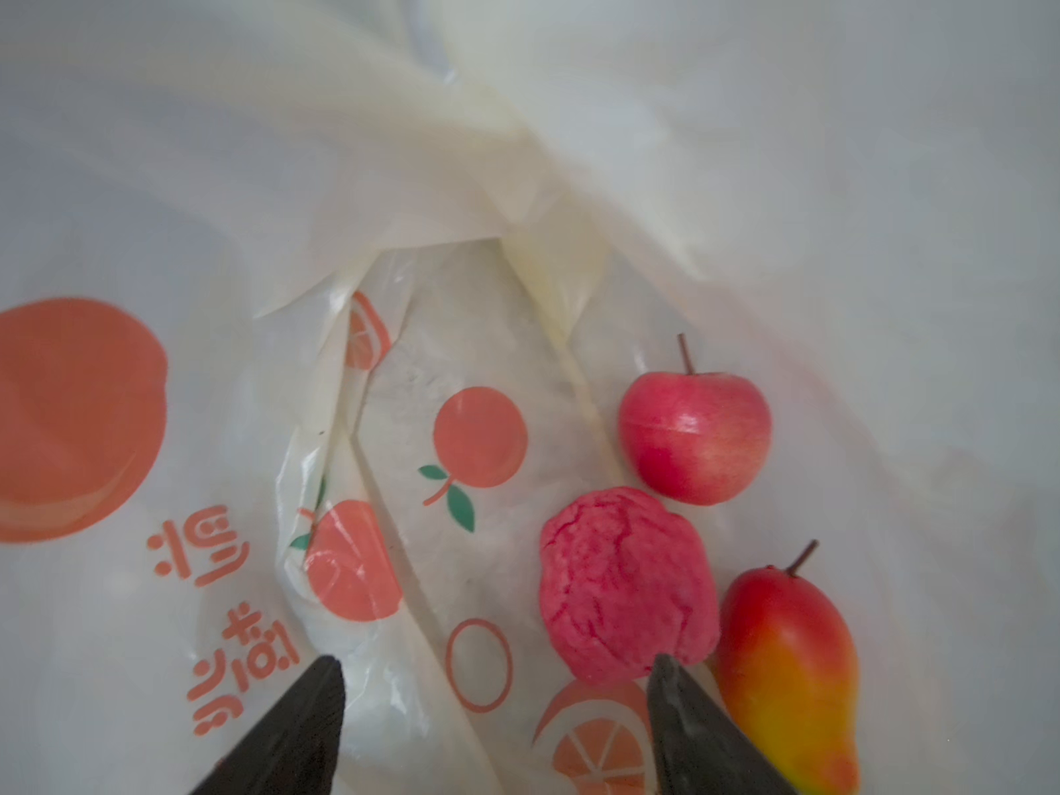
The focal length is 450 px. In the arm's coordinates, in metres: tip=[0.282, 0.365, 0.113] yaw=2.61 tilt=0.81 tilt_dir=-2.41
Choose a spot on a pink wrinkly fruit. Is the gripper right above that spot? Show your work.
Pink wrinkly fruit: pixel (628, 594)
Spot straight below the gripper: (419, 620)
Gap right in the image ~ 0.060 m
Gap up in the image ~ 0.012 m
Image right, in the arm's axes = (cos(yaw), sin(yaw)) = (cos(2.61), sin(2.61)) = (-0.862, 0.507)
Image up, in the arm's axes = (-sin(yaw), cos(yaw)) = (-0.507, -0.862)
Move = gap right * image right + gap up * image up = 0.060 * (-0.862, 0.507) + 0.012 * (-0.507, -0.862) = (-0.058, 0.020) m
New position = tip + move = (0.282, 0.365) + (-0.058, 0.020) = (0.224, 0.385) m
Length of the move = sqrt((-0.058)**2 + 0.020**2) = 0.061 m
Lined up (within 0.02 m)? 0.061 >= 0.02, so no
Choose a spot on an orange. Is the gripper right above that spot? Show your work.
Orange: pixel (354, 583)
Spot straight below the gripper: (419, 620)
Gap right in the image ~ -0.028 m
Gap up in the image ~ 0.014 m
Image right, in the arm's axes = (cos(yaw), sin(yaw)) = (cos(2.61), sin(2.61)) = (-0.862, 0.507)
Image up, in the arm's axes = (-sin(yaw), cos(yaw)) = (-0.507, -0.862)
Move = gap right * image right + gap up * image up = -0.028 * (-0.862, 0.507) + 0.014 * (-0.507, -0.862) = (0.017, -0.026) m
New position = tip + move = (0.282, 0.365) + (0.017, -0.026) = (0.299, 0.339) m
Length of the move = sqrt(0.017**2 + (-0.026)**2) = 0.031 m
Lined up (within 0.02 m)? 0.031 >= 0.02, so no
